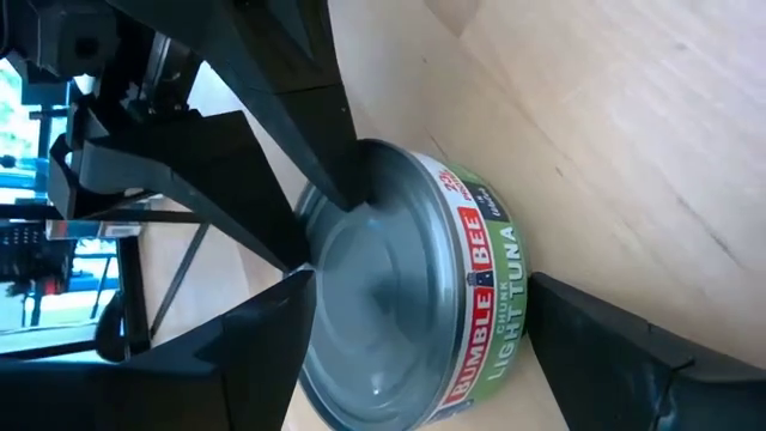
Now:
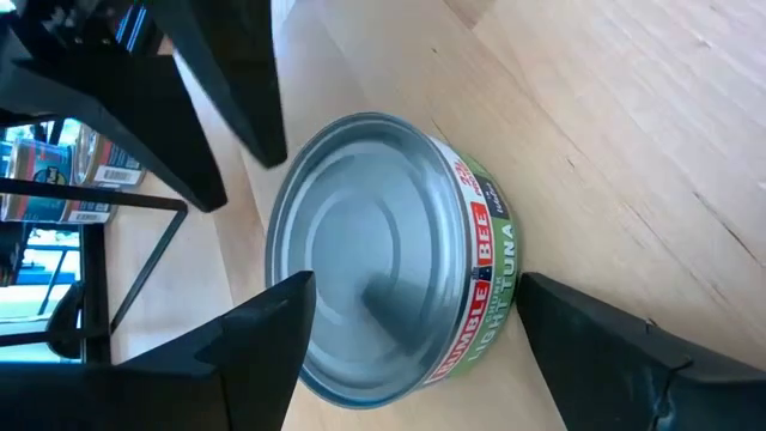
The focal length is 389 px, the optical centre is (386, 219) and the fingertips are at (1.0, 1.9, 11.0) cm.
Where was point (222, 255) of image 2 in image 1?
[246, 265]
